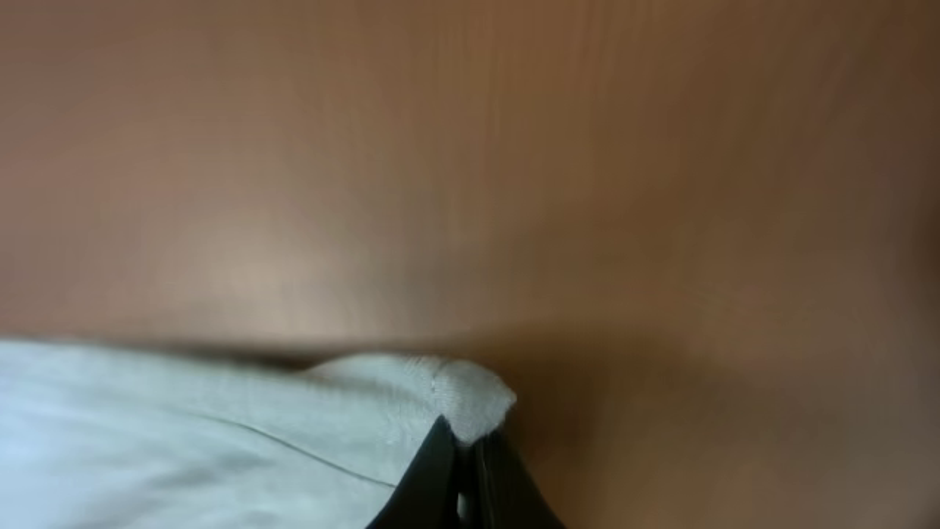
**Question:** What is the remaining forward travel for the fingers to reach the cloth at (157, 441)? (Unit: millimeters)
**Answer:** I'd say 52 mm.

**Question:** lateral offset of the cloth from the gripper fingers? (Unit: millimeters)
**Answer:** 109 mm left.

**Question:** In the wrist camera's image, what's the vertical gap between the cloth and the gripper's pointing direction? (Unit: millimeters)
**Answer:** You need 55 mm down.

